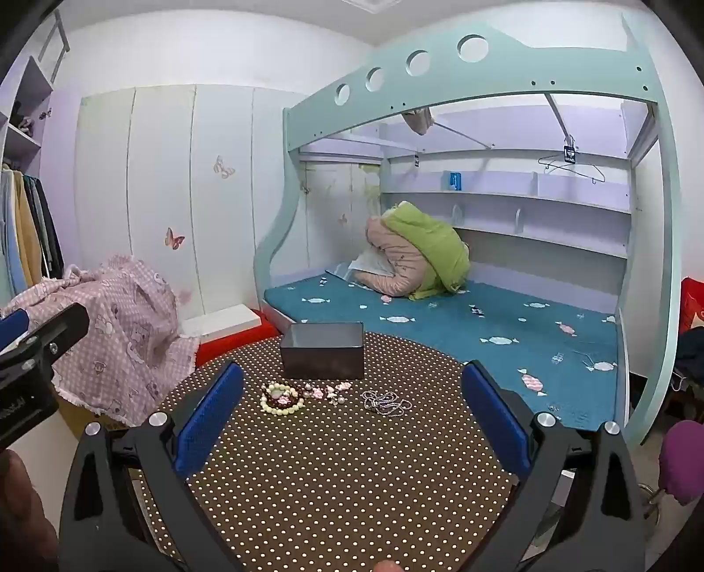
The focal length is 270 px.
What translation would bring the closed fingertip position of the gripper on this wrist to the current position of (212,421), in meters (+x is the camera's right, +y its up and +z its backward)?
(-0.051, -0.012, 0.050)

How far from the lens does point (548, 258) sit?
133.1 centimetres

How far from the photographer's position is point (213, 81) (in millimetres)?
1162

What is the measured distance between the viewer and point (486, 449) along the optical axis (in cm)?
27.8

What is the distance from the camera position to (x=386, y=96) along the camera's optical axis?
0.901m

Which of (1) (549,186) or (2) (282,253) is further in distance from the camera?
(2) (282,253)

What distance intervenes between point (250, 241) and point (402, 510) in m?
1.670

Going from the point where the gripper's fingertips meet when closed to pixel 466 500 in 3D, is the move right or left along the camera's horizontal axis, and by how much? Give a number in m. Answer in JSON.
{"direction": "right", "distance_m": 0.126}

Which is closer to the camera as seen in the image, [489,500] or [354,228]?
[489,500]

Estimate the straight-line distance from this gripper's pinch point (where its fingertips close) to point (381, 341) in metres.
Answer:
0.467

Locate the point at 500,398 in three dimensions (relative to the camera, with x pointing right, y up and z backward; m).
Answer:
(0.051, -0.038, -0.077)

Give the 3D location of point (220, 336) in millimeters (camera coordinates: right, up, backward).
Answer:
(-705, -267, -1321)

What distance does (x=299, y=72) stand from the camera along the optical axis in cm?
149.5

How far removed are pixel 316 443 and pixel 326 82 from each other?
222.9cm

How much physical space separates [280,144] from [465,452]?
185.0cm

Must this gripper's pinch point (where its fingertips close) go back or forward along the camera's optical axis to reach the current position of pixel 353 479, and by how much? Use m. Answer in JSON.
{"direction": "forward", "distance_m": 0.132}

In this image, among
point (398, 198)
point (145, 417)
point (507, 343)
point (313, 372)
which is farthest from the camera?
point (398, 198)

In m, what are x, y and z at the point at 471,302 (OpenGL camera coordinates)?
(0.689, -0.089, -1.454)

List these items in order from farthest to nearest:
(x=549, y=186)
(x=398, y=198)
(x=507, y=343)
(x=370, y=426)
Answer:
(x=398, y=198) → (x=549, y=186) → (x=507, y=343) → (x=370, y=426)

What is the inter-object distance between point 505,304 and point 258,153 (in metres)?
1.763

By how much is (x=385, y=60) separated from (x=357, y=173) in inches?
47.03

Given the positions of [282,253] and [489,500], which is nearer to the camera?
[489,500]

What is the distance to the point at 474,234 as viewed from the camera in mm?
1704

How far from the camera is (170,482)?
41 millimetres

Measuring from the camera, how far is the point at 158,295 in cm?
105.7

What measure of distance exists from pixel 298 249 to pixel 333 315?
0.677 metres

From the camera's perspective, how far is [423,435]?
0.323 meters
